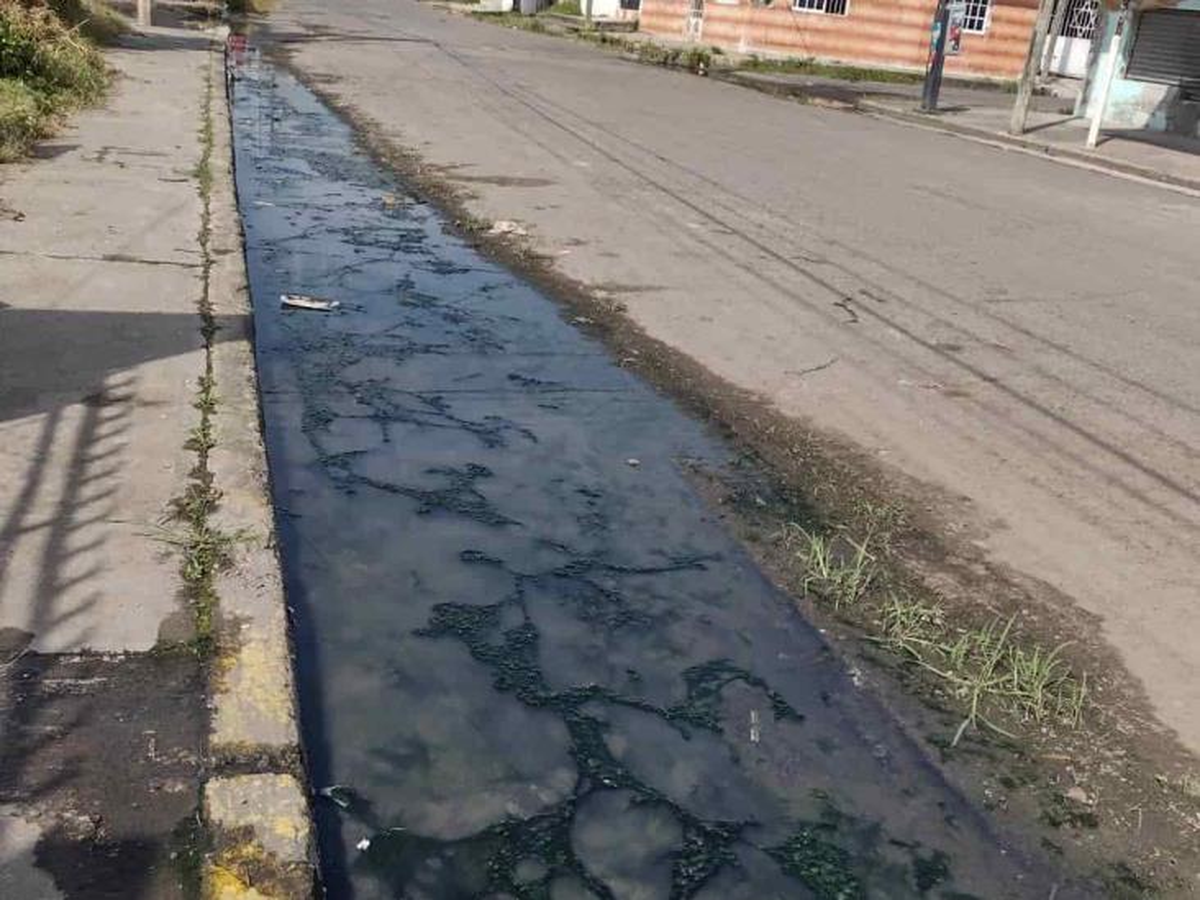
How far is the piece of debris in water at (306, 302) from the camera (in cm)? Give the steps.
Edge pixels: (279, 300), (340, 306)
True size: about 37.8 cm
Size in pixels = sqrt((340 - 279)^2 + (306 - 300)^2) = 61 px
Focal length: about 1120 px
Depth = focal length * true size / size in pixels = 1120 * 37.8 / 61 = 694.0 cm
